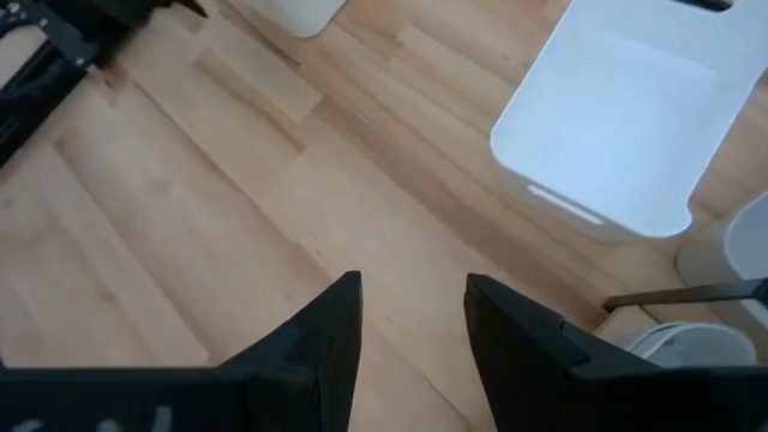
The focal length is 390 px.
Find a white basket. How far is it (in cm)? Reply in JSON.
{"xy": [615, 124], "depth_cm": 34.1}
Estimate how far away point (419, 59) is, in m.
0.408
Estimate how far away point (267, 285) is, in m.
0.387
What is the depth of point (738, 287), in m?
0.159
